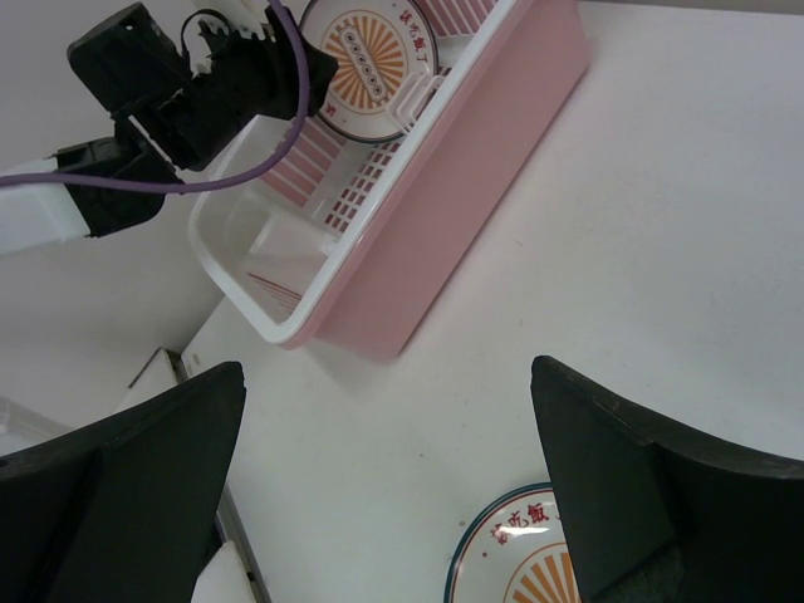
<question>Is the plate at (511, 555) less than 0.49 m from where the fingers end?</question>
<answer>yes</answer>
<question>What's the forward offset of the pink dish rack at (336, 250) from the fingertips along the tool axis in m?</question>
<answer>To be level with the pink dish rack, the gripper must still advance 0.199 m.</answer>
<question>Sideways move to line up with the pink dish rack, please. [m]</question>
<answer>The lateral move that lines the hand up with the pink dish rack is 0.047 m to the left.</answer>
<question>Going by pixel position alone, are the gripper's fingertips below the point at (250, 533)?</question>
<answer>No.</answer>
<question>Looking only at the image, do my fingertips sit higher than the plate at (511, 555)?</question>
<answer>Yes.</answer>
